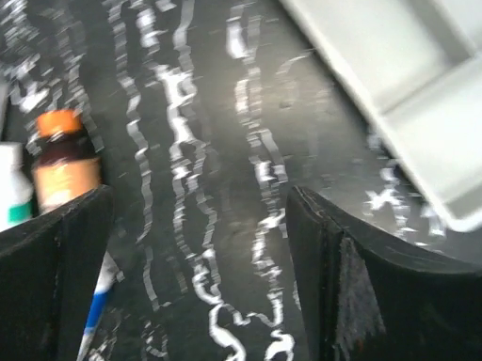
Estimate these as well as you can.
To place the brown bottle at the shallow grey divided tray seen at x=413, y=25, which direction across the image would it travel, left or right? right
Will the fingertips stop short of the brown bottle if the gripper is pushed forward 4 centimetres? yes
With the shallow grey divided tray seen at x=413, y=25 as the fixed target, is the brown bottle moved down or up in the image? up
